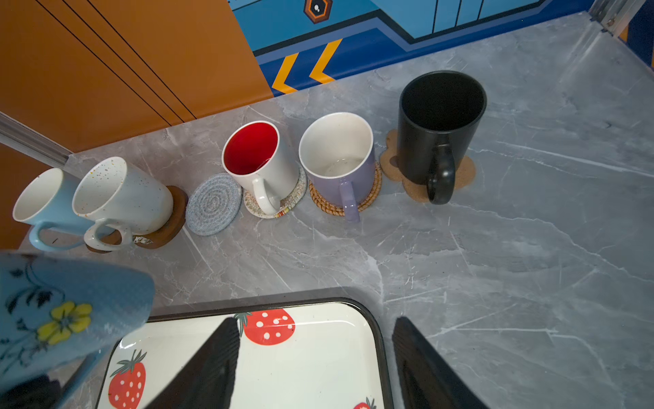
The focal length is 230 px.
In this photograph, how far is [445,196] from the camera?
0.767 ft

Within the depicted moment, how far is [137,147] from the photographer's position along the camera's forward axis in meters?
0.53

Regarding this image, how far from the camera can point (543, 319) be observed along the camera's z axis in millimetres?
220

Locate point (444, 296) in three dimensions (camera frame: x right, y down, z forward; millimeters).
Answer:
(136, 101, 249)

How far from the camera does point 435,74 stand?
0.25 metres

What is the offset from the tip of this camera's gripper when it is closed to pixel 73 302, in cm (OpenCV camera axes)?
(-17.1, 1.8, 6.6)

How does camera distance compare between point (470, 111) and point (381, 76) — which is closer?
point (470, 111)

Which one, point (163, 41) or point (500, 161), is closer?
point (500, 161)

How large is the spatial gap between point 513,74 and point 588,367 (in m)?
0.35

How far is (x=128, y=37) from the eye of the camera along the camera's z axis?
39.7cm

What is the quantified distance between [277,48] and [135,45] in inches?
9.84

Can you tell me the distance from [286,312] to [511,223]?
0.915 ft

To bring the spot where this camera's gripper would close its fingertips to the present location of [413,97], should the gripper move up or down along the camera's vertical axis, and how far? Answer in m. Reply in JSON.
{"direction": "up", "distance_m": 0.159}

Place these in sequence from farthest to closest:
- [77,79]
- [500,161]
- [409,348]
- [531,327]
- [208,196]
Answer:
[77,79], [208,196], [500,161], [531,327], [409,348]

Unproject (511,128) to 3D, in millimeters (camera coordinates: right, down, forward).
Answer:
(261, -88, 311)

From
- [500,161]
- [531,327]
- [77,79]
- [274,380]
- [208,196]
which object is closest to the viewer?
[531,327]

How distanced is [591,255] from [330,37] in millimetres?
449

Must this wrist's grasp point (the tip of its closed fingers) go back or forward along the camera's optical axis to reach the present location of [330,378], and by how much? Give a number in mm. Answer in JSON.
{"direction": "forward", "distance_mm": 147}

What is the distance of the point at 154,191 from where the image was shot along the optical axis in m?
0.36

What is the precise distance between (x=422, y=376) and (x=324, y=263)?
0.23 m

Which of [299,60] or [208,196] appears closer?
[208,196]

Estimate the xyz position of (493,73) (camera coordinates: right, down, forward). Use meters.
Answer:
(0.272, -0.182, 0.357)

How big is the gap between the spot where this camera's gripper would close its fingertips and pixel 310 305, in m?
0.19

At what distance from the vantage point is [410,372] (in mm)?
79

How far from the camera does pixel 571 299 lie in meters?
0.22

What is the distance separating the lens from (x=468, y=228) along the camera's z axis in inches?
10.70

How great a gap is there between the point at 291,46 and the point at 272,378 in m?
0.48
